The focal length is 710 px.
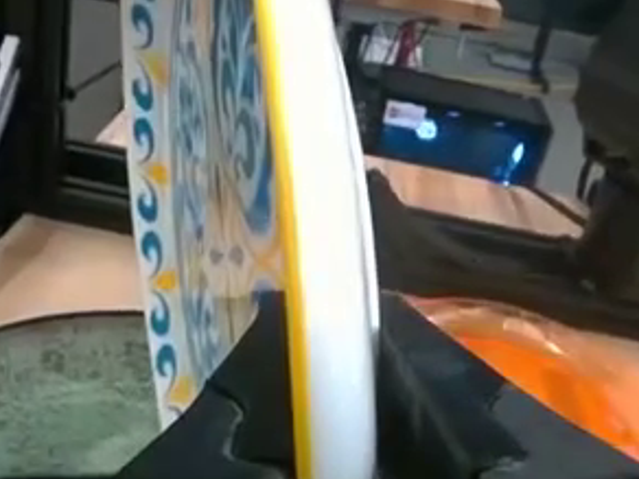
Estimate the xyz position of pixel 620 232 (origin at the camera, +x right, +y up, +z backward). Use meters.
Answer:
(0.173, 0.004, -0.416)

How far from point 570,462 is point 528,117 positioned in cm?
195.0

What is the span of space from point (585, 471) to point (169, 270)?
14.1cm

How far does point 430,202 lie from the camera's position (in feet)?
1.76

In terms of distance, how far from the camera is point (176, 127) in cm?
16.9

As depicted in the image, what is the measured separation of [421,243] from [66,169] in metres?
0.22

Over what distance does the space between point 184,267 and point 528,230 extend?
0.35m

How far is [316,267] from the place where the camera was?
0.08 meters

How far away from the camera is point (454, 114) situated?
191.6 centimetres

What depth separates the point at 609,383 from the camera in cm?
38.4

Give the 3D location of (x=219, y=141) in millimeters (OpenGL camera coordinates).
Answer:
(-21, 21, -151)

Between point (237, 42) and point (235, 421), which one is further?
point (237, 42)

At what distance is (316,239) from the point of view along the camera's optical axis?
0.08 metres

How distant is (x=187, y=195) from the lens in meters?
0.17

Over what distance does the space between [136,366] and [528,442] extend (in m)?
0.25

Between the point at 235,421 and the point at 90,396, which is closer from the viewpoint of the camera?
the point at 235,421

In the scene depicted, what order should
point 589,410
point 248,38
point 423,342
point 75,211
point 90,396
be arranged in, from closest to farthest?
point 423,342 → point 248,38 → point 90,396 → point 589,410 → point 75,211

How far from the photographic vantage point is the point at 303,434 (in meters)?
0.07

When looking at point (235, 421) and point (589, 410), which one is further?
point (589, 410)

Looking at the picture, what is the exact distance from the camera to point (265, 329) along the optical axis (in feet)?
0.30

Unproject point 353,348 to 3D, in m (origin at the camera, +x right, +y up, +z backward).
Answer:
(0.004, -0.012, -0.077)

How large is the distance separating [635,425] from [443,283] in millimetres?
123

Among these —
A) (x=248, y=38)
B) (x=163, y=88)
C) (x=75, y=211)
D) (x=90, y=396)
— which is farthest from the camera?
(x=75, y=211)
